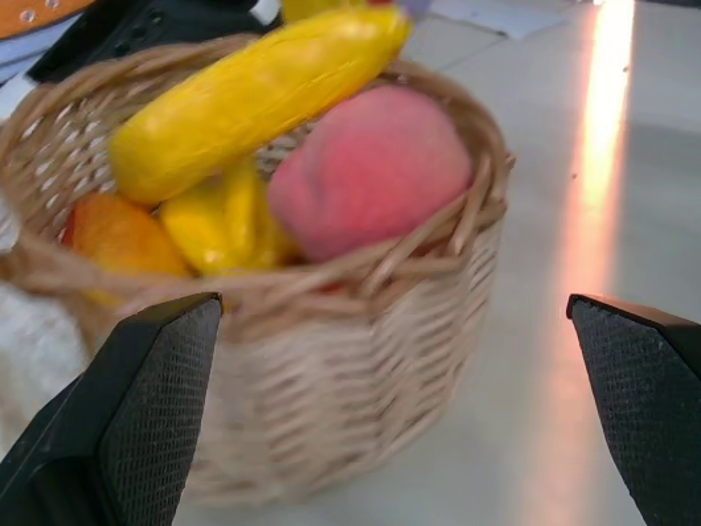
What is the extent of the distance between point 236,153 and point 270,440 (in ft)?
0.353

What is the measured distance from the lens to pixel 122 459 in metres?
0.063

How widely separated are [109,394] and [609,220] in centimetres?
31.9

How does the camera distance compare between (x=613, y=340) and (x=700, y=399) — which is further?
(x=613, y=340)

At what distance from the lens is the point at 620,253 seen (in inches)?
11.58

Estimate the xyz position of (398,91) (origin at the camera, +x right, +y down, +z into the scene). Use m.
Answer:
(0.017, -0.060, 0.185)

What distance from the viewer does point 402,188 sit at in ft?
0.526

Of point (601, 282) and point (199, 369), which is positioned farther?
point (601, 282)

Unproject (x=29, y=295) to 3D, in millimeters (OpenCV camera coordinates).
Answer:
(-84, 9, 135)

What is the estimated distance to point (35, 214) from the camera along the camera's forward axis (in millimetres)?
201

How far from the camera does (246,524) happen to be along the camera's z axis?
0.182 meters

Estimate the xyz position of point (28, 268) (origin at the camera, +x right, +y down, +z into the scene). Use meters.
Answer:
(-0.086, 0.002, 0.139)

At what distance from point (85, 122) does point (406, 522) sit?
0.217 m

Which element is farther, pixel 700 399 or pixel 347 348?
pixel 347 348

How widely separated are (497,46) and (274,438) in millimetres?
536

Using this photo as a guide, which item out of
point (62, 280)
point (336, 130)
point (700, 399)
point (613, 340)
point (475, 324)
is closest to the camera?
point (700, 399)

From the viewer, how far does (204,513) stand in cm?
18.5

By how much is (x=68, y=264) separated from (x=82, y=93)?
0.411ft

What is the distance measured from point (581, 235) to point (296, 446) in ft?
0.717

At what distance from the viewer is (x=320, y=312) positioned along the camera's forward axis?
14.0 centimetres

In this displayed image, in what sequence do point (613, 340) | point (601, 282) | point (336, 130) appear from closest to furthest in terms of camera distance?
point (613, 340)
point (336, 130)
point (601, 282)

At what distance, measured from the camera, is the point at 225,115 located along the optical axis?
0.632ft

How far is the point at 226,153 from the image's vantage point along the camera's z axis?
20.2 centimetres
